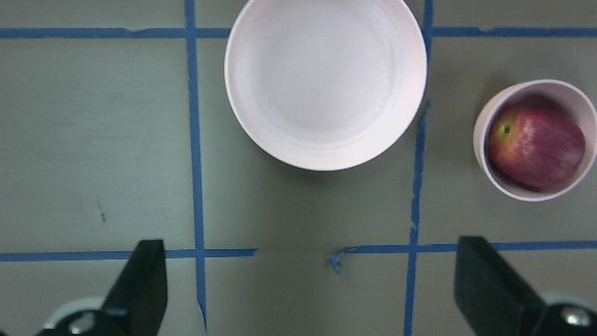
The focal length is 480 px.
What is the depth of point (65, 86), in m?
0.489
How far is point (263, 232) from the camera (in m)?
0.534
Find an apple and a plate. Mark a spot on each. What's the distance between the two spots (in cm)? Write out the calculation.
Apple: pixel (538, 144), depth ~ 45.6 cm
Plate: pixel (325, 64), depth ~ 49.5 cm
Gap across the image ~ 21.3 cm
Depth gap = 49.5 - 45.6 = 3.9 cm
Straight-line distance = sqrt(gap across the image**2 + depth gap**2) = sqrt(21.3**2 + 3.9**2) = 21.7 cm
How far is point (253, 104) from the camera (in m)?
0.490
